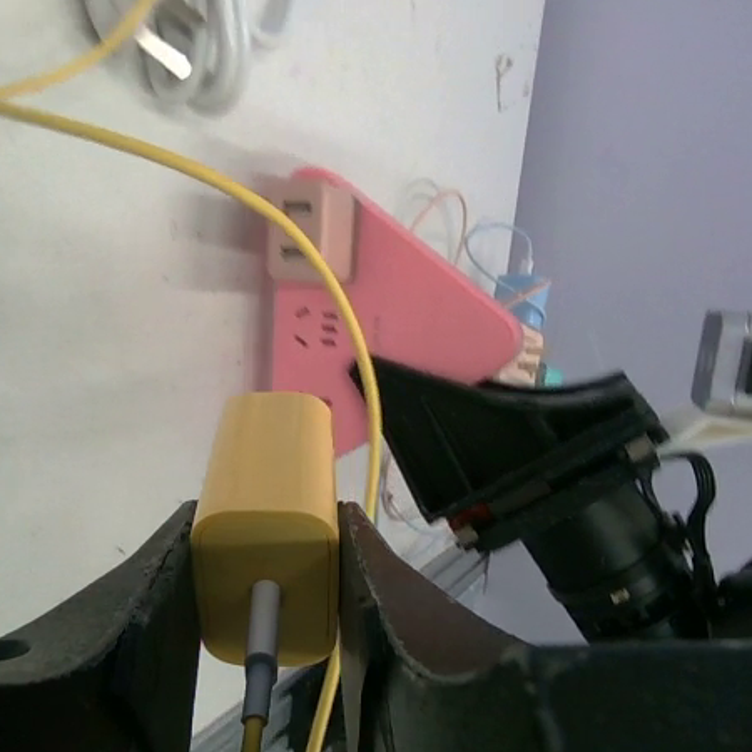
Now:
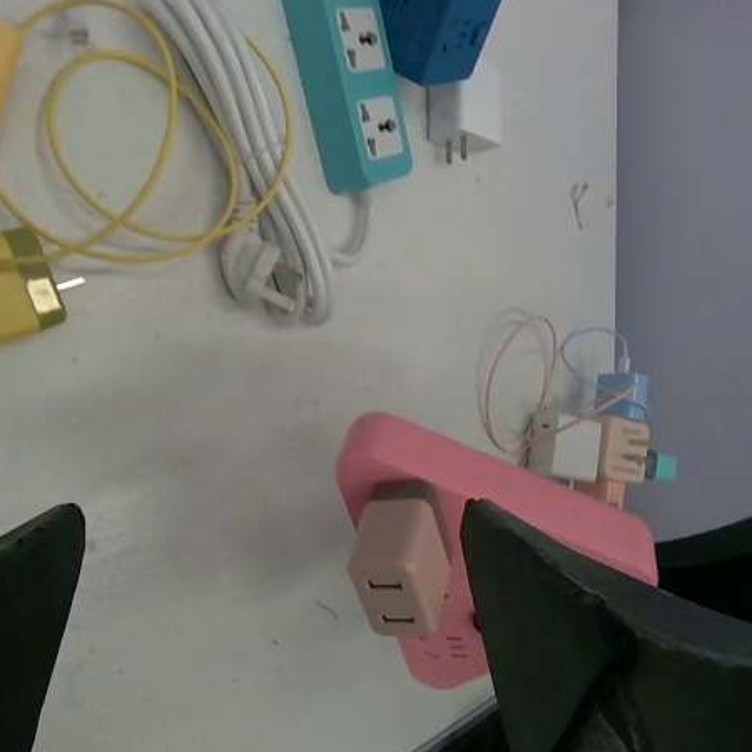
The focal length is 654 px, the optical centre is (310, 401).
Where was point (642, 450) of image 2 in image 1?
[535, 359]
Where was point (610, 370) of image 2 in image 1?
[507, 274]
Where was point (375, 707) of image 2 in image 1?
hidden
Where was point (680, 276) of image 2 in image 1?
[581, 187]
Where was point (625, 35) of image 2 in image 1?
out of view
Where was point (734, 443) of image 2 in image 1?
[608, 366]
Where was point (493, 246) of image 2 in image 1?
[418, 96]
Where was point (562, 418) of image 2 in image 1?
hidden
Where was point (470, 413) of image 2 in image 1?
hidden
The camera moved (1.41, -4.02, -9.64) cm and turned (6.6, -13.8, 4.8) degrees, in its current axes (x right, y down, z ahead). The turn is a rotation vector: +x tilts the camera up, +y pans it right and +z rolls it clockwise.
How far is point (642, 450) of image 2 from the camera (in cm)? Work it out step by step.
Match in image 1: (535, 359)
Lens distortion: small
Corrected for the turn = (535, 359) rotated by (-6.6, 13.8, -4.8) degrees = (728, 406)
Shift in x = 728 − 642 = 86 px
Pixels from centre = 728 − 310 = 418 px
Depth = (focal length × move right − pixels from centre × move ahead) ÷ shift = (654 × 1.41 − 418 × (-9.64)) ÷ 86 = (922.14 − (-4029.52)) ÷ 86 = 4951.66 ÷ 86 = 57.6 cm
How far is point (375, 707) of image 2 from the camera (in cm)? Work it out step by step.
Match in image 1: hidden, so can't triangulate
Depth ≈ 45.2 cm
